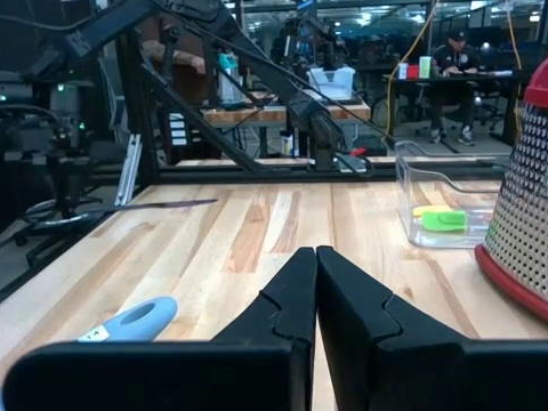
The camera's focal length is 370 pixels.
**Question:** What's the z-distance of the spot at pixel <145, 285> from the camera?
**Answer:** 0.44 meters.

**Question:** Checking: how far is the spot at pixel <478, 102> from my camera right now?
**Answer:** 3.52 meters.

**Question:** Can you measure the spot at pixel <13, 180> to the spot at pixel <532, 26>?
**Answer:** 4.60 meters.

